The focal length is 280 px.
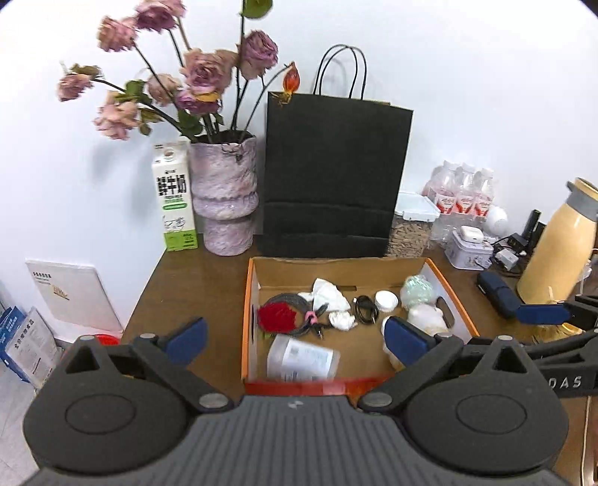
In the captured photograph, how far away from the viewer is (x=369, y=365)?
370 millimetres

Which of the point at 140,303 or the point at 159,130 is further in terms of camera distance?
the point at 159,130

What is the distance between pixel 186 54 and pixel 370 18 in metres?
0.37

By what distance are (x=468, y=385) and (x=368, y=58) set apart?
1.901 ft

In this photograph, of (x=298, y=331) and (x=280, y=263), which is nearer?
(x=298, y=331)

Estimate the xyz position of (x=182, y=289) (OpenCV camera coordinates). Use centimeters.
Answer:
(-21.1, 7.4, 48.4)

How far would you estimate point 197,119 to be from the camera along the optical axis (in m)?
0.42

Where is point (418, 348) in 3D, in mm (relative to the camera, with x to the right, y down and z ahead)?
(49, 40, 100)

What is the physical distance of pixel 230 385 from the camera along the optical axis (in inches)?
13.24

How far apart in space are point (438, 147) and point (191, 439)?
0.67 m

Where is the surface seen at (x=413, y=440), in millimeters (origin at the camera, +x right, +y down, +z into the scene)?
(24, 39, 44)

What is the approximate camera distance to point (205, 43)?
42.0 centimetres

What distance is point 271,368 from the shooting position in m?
0.30

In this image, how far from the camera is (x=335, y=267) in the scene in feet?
1.58

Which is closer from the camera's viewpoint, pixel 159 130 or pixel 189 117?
pixel 189 117

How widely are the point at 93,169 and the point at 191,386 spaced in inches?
29.15

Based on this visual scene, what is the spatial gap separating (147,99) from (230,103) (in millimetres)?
173

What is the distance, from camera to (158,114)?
37.0 cm

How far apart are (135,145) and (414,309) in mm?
667

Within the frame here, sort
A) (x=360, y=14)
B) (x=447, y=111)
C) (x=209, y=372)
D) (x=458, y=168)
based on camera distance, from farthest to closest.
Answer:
1. (x=458, y=168)
2. (x=447, y=111)
3. (x=360, y=14)
4. (x=209, y=372)

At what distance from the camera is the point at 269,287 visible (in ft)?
1.62

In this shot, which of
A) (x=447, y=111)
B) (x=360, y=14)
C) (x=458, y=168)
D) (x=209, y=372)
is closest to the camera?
(x=209, y=372)

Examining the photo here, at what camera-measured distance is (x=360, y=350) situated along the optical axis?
15.50 inches
